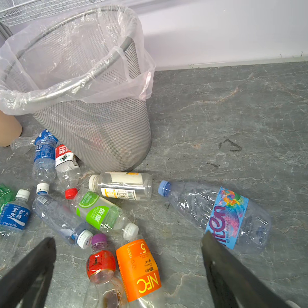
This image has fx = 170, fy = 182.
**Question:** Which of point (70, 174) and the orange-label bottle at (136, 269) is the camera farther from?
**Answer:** Point (70, 174).

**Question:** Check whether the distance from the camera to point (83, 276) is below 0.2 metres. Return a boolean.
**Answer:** False

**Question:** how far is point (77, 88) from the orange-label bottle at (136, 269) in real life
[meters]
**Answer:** Roughly 0.288 metres.

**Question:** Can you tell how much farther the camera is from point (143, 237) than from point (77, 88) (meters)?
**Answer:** Roughly 0.161 metres.

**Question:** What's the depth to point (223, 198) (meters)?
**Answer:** Roughly 0.341 metres.

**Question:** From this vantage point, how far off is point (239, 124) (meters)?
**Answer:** Roughly 0.478 metres.

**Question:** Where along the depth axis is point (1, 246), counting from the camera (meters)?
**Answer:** Roughly 0.362 metres.

